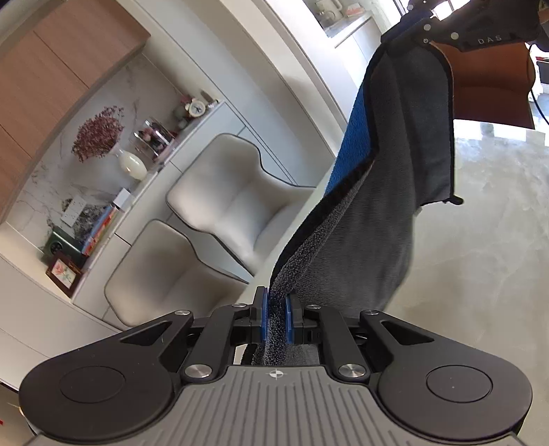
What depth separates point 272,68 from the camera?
112.3 cm

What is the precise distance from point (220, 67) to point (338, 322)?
118.8 cm

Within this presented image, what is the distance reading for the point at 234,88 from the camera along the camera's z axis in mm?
1072

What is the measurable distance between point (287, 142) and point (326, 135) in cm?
27.2

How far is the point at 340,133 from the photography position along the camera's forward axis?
1.361 metres

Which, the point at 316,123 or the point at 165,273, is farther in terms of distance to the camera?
the point at 316,123

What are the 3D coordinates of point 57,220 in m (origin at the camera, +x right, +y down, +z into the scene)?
(-1.165, -0.026, 1.076)

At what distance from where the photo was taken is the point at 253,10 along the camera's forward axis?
835 millimetres

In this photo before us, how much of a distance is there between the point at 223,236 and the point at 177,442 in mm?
1049

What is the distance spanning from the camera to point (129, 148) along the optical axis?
1180 millimetres

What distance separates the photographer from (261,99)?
1.158m

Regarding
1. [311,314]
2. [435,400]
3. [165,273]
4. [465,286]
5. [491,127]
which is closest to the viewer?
[435,400]

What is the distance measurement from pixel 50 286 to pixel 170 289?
61.1cm

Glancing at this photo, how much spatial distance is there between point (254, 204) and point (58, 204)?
3.494 feet

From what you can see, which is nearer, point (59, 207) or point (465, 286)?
point (465, 286)

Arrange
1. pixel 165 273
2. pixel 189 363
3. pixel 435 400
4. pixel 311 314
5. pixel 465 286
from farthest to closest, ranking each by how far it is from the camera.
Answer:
pixel 165 273 → pixel 465 286 → pixel 311 314 → pixel 189 363 → pixel 435 400

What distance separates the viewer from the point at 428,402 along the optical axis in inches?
1.63

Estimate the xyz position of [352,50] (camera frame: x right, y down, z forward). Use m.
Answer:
(0.475, -1.059, 1.328)

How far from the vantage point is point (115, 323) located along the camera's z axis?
3.375 feet

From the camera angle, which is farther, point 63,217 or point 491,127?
point 63,217

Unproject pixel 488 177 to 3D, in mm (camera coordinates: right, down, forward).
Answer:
(381, -85, 355)

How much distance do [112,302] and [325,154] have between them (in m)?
1.323

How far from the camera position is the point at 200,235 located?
3.643 feet
